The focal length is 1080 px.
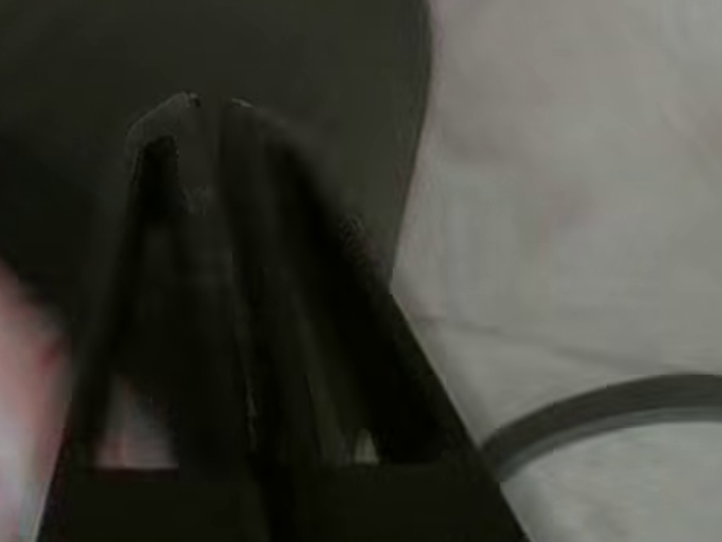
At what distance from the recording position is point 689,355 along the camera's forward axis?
1.612 ft

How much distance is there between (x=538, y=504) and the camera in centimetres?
53.1

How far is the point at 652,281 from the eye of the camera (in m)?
0.47

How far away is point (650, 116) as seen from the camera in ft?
1.43

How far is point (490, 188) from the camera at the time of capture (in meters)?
0.45

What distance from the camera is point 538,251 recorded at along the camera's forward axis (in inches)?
18.39

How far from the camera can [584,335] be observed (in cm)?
48.8

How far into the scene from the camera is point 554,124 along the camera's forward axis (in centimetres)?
43.7

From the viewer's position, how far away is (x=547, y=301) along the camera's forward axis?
1.574 feet
